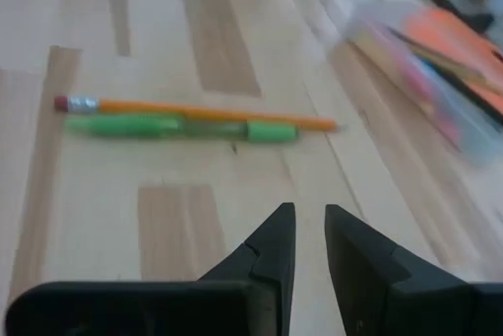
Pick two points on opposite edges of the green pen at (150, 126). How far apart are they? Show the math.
Real size ≈ 13.2 cm
Edge pixels: (66, 123), (297, 132)
Size in the image = sqrt((297 - 66)^2 + (132 - 123)^2) = 231 px
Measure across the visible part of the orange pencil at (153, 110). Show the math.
Real size ≈ 17.9 cm
Edge pixels: (54, 103), (336, 123)
Size in the image = sqrt((336 - 54)^2 + (123 - 103)^2) = 283 px
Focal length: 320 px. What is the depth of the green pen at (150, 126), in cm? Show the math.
Depth = focal length * real size / size in the image = 320 * 13.2 / 231 = 18.3 cm
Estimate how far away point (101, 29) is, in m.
0.21
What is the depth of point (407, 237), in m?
0.21
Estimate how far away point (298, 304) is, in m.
0.15
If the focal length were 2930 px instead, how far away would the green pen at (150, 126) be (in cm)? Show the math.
Depth = focal length * real size / size in the image = 2930 * 13.2 / 231 = 167.4 cm
